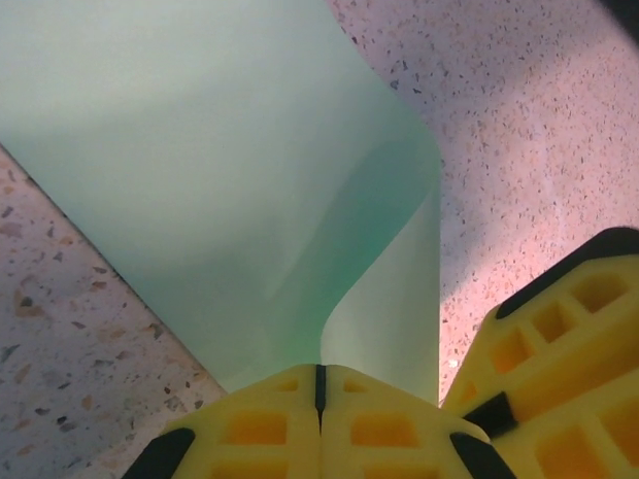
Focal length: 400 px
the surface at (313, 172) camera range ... 12 centimetres
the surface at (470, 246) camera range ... 17 centimetres
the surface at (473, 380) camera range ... 10 centimetres
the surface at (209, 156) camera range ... 10 centimetres
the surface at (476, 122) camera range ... 17 centimetres
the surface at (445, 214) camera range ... 16 centimetres
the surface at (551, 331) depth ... 9 centimetres
